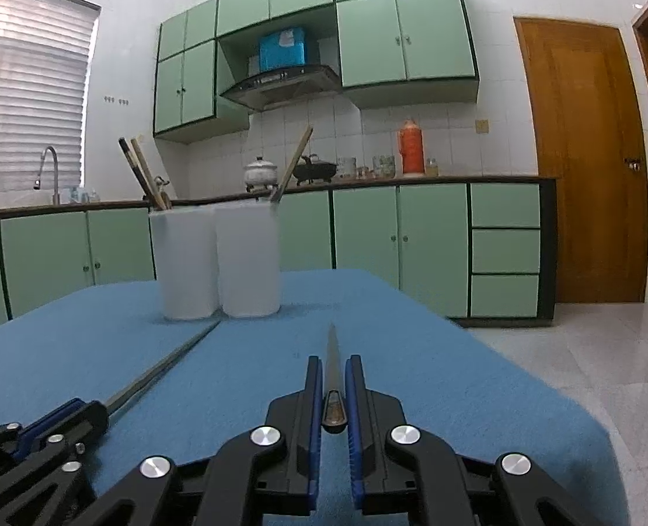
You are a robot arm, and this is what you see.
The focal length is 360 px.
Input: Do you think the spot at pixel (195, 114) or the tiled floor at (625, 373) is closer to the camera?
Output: the tiled floor at (625, 373)
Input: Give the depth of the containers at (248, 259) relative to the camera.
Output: 0.38 m
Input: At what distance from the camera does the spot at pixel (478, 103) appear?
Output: 2.06 m
